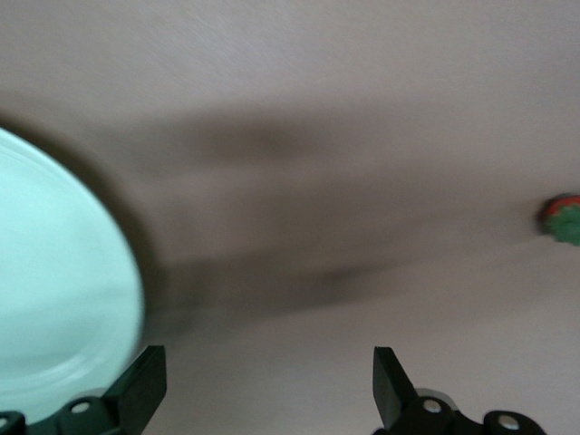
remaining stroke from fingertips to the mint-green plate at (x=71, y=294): 1.7 inches
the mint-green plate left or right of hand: Left
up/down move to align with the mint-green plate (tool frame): 0.6 inches up
